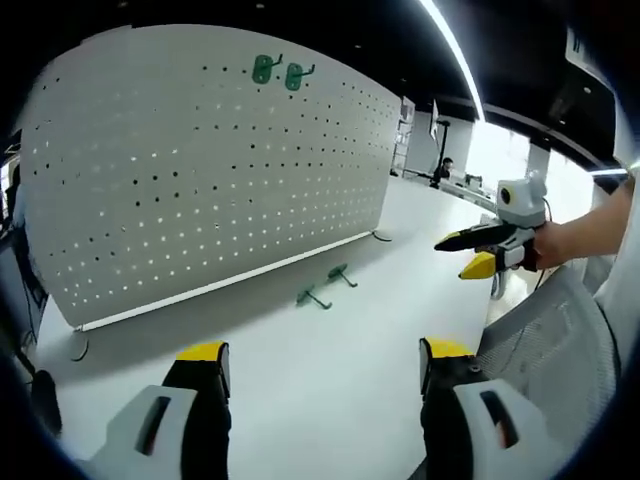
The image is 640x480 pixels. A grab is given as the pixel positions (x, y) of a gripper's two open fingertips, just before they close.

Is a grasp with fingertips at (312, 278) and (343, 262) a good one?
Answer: No

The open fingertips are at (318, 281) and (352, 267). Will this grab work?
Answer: Yes

